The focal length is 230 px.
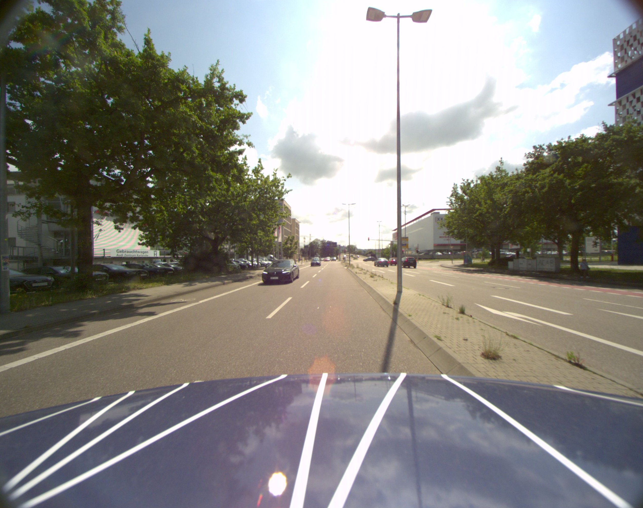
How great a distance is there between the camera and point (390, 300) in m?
7.47

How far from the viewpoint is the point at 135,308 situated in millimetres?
8226

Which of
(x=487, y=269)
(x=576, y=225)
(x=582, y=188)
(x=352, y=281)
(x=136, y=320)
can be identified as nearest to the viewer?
(x=136, y=320)

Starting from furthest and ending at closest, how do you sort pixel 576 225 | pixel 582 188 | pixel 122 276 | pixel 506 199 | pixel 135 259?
pixel 135 259
pixel 506 199
pixel 576 225
pixel 582 188
pixel 122 276

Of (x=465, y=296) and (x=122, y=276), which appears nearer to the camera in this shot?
(x=465, y=296)

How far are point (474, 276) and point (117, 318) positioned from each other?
904 inches

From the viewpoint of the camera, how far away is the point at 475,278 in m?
17.4

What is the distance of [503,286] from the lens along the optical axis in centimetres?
1328

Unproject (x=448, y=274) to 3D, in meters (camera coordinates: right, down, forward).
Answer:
(11.79, 1.92, 21.23)

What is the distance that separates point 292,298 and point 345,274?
11.1m

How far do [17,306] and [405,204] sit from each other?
196ft

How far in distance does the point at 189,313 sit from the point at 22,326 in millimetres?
3681

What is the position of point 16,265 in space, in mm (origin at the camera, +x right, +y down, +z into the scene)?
(-33649, 1293, 26139)

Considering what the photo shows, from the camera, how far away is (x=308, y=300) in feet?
28.9

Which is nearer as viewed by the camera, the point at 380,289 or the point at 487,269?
the point at 380,289

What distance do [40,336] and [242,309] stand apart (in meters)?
4.58

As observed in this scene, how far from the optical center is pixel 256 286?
1417 cm

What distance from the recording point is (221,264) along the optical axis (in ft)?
72.2

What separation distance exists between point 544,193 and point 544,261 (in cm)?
910

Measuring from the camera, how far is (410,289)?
10.8m

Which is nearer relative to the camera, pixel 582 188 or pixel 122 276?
pixel 122 276

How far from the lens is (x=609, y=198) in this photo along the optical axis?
52.4 feet

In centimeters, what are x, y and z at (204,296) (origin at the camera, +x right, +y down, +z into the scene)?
(-540, 198, 1078)
